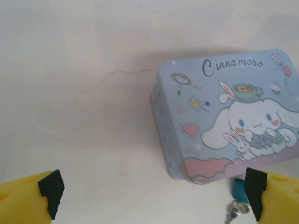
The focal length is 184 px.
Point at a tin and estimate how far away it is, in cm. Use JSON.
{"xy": [224, 116], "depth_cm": 18.6}
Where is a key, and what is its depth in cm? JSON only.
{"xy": [232, 214], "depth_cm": 22.6}
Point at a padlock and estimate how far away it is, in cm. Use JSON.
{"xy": [239, 190], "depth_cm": 22.8}
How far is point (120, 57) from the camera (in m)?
0.280
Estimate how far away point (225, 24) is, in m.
0.340
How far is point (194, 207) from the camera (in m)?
0.223
